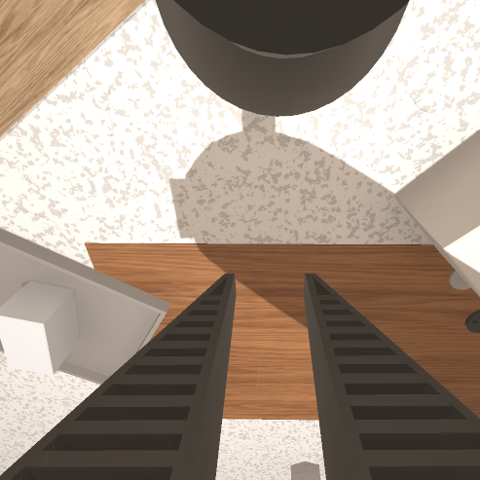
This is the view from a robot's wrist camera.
fingers to the bottle at (x=282, y=30) how far
Answer in a sentence.
Measured at the fingertips, my distance to the bottle at (x=282, y=30) is 0.10 metres.
left/right distance from the fingertips to the block at (x=38, y=327)
Answer in a sentence.
To line the gripper up with the block at (x=38, y=327), it needs to move 0.16 metres to the left.
Where is the tray at (x=96, y=308) relative to my fingertips, in my own frame? Answer in a sentence.
In the tool frame, the tray at (x=96, y=308) is offset from the fingertips by 0.14 metres to the left, 0.09 metres down and 0.08 metres forward.
How far should you strafe to line up with the nut at (x=306, y=475)? Answer in a sentence.
The off-center distance of the nut at (x=306, y=475) from the gripper centerline is 0.05 metres to the right.
how far away is the block at (x=38, y=327) from the camera in this shot
Answer in a sentence.
From the viewpoint of this photo, the block at (x=38, y=327) is 0.20 metres away.
the move, not forward, that aims the claw at the point at (x=182, y=153)? Answer in a sentence.
To aim the arm at the point at (x=182, y=153), jog it 0.05 metres to the left and 0.04 metres up.
